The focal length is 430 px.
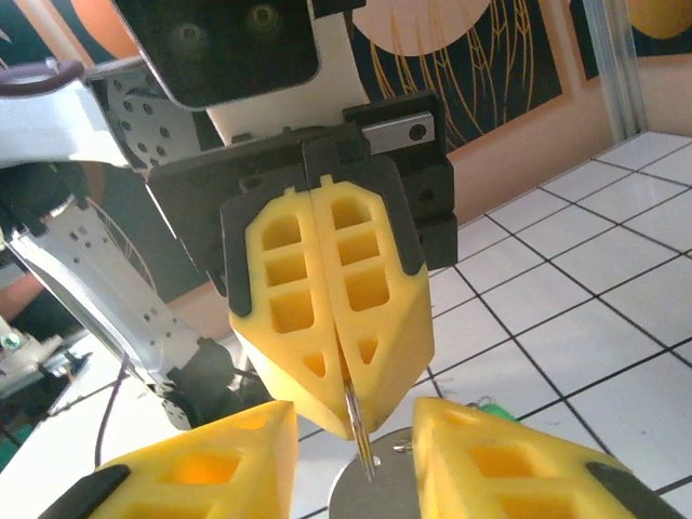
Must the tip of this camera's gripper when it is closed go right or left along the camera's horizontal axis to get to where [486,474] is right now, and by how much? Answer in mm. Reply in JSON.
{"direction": "right", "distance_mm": 21}

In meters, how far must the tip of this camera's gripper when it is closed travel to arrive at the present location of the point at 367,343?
0.018

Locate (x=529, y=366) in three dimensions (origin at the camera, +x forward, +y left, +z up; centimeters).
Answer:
(43.2, -18.7, -10.4)

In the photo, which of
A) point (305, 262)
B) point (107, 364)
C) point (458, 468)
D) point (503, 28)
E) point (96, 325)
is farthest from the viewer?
point (107, 364)

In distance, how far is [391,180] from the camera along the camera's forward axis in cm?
12.2

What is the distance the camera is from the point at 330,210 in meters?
0.119

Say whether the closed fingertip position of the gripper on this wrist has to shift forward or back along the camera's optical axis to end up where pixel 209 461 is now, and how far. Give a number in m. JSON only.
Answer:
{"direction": "back", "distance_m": 0.021}

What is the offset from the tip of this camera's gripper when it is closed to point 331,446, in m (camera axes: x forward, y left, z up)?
(0.377, 0.018, -0.167)

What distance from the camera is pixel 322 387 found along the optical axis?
0.320 feet

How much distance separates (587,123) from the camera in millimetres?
756

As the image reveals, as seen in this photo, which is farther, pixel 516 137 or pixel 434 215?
pixel 516 137

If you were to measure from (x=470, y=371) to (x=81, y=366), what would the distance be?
3.768 feet

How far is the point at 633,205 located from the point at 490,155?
0.261m

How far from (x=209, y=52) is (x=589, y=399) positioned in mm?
401

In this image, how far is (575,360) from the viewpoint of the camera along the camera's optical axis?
0.412 metres

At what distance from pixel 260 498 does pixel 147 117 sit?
219 millimetres

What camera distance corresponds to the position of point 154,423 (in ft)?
2.266

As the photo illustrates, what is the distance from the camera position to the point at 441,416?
7.9 cm

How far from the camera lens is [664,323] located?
39.7cm

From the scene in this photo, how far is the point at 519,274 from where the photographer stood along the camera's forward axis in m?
0.561

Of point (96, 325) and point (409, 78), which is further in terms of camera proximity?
point (409, 78)

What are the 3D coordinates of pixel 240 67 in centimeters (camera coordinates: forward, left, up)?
(11.3, 2.8, 5.2)

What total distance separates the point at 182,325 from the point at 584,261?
487mm

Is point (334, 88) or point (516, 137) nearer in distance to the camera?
point (334, 88)

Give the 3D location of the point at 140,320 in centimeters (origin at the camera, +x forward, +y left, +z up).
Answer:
(44.1, 21.4, -5.9)

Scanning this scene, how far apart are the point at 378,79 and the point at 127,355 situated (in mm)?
549

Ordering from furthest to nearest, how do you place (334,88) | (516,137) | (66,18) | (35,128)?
(516,137) → (66,18) → (35,128) → (334,88)
